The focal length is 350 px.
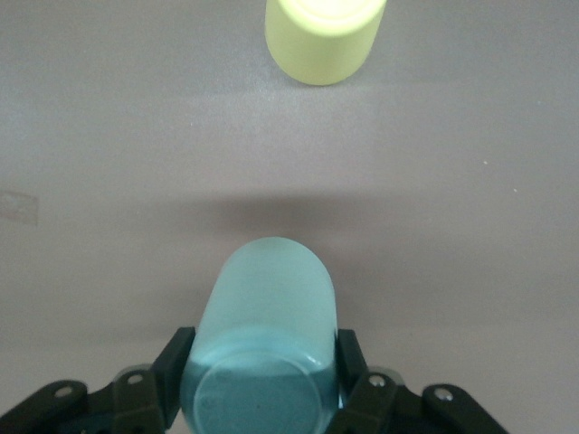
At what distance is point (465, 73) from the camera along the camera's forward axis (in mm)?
245

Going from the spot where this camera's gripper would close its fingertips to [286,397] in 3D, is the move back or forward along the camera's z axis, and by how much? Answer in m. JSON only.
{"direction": "back", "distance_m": 0.049}

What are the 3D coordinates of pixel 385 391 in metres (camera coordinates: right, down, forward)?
(0.029, 0.054, 0.108)

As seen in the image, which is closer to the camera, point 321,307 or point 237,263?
point 321,307

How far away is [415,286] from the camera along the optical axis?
276 millimetres

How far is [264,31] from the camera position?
0.791 feet

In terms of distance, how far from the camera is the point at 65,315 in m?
0.281

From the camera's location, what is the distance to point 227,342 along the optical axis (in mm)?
115

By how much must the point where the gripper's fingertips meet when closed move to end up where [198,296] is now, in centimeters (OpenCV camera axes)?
(-6.3, 0.2, 11.4)

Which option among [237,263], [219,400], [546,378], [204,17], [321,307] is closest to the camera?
[219,400]

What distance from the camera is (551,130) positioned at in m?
0.253

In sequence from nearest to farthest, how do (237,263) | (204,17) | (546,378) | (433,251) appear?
(237,263)
(204,17)
(433,251)
(546,378)

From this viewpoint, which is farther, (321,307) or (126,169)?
(126,169)

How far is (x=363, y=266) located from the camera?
0.273 meters

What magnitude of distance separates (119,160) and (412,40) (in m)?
0.227

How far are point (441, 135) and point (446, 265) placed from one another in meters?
0.100

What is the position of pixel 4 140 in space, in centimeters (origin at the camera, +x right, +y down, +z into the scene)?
(-21.1, -5.7, 25.5)

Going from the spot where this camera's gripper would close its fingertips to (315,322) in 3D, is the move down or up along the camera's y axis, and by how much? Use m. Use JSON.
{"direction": "up", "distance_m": 0.020}

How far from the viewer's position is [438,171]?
258mm

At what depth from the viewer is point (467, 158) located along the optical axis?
0.257m

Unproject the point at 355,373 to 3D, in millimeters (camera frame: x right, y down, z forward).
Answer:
(22, 53, 119)

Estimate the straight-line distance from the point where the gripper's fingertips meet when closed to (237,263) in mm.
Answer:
43

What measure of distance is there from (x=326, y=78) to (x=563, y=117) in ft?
0.575

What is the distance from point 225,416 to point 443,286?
214 millimetres

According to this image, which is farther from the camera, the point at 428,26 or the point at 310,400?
the point at 428,26

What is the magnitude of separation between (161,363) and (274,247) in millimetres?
81

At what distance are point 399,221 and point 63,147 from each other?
256 millimetres
